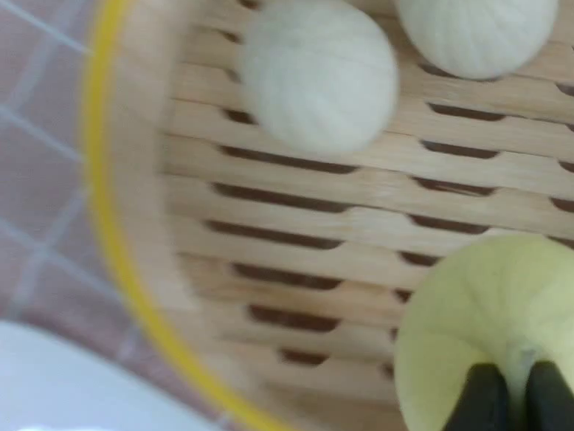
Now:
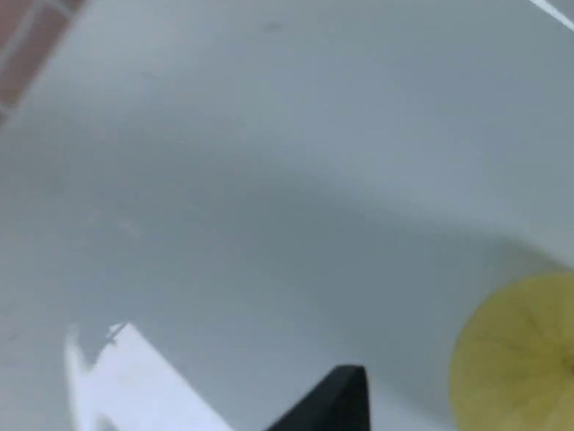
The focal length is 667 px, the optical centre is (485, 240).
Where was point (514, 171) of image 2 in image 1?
out of view
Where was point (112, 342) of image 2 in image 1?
out of view
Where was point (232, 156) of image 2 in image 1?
out of view
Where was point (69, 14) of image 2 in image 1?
out of view
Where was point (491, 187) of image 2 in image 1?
out of view
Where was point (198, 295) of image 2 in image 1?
out of view
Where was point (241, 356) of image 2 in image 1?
out of view
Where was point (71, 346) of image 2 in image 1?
out of view
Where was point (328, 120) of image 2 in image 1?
out of view
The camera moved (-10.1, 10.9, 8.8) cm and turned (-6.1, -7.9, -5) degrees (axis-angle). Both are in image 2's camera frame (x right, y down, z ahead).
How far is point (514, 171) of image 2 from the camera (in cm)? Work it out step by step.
Match in image 1: out of view, so can't triangulate
Depth by eye ≈ 18.6 cm
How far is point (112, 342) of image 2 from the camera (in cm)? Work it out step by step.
Match in image 1: out of view, so can't triangulate
Depth by eye ≈ 21.1 cm
